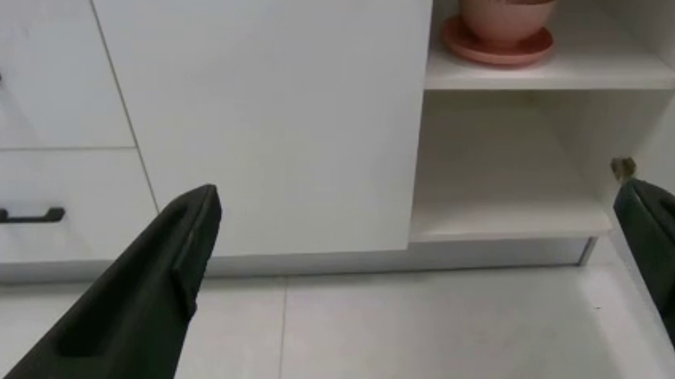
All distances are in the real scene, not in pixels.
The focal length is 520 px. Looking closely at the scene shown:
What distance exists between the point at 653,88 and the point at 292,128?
515 millimetres

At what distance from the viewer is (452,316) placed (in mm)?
866

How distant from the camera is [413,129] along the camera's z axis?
71.1cm

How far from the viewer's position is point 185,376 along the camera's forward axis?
800mm

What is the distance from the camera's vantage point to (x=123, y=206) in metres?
0.794

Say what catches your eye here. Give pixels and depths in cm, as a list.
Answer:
- bowl (508,10): 71.9 cm

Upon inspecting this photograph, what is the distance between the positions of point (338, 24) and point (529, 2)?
1.125 ft

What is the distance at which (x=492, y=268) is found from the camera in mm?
937

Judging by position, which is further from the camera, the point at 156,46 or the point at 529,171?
the point at 529,171

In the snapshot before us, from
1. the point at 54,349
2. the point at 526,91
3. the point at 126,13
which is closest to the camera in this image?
the point at 54,349

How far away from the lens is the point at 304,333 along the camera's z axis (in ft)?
2.794

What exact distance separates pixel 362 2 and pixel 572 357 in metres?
0.622

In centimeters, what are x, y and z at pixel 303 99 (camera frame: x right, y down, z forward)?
(-4.1, -11.2, 69.1)

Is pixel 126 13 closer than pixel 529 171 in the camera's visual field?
Yes

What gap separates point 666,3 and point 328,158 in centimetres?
53.6

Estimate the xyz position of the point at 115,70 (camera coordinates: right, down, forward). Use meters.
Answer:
(-0.265, -0.141, 0.678)

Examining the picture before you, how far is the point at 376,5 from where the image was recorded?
0.621 meters

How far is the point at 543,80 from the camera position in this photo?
0.714m
